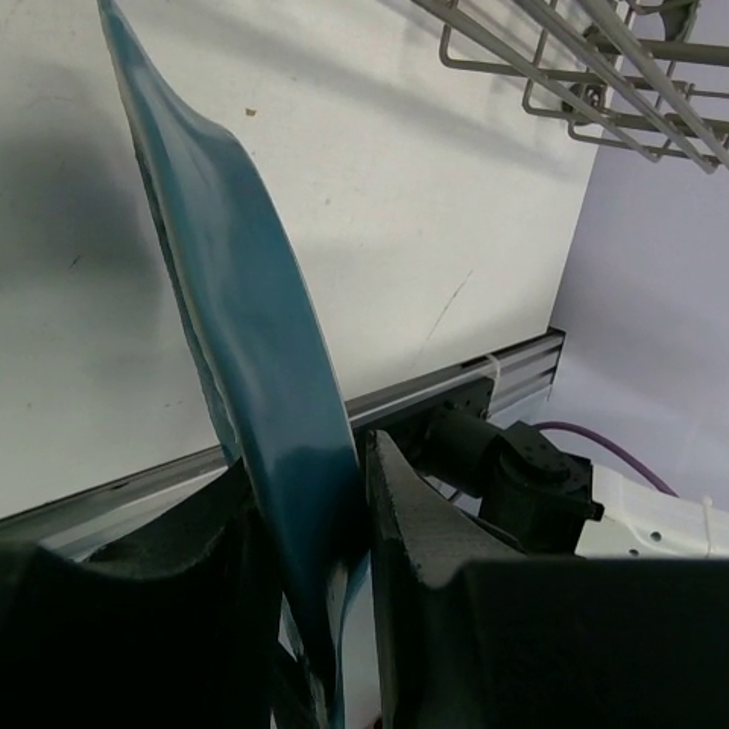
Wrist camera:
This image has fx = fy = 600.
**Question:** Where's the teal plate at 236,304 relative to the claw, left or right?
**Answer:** left

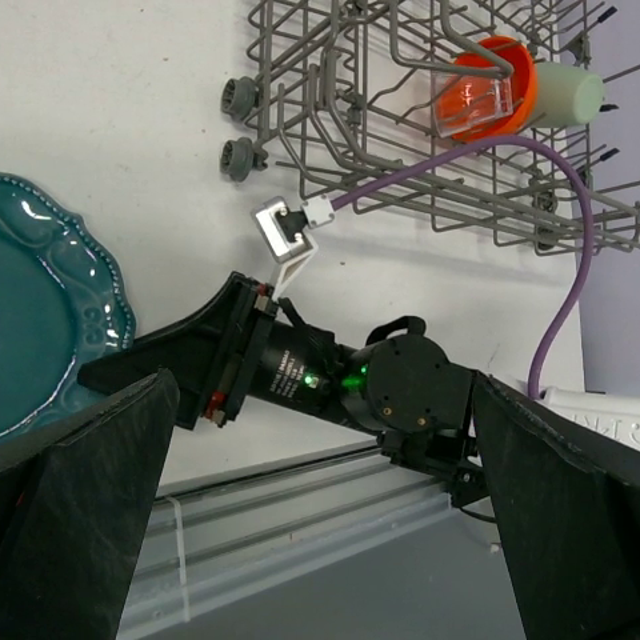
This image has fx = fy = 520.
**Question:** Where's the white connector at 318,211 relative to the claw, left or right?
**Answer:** left

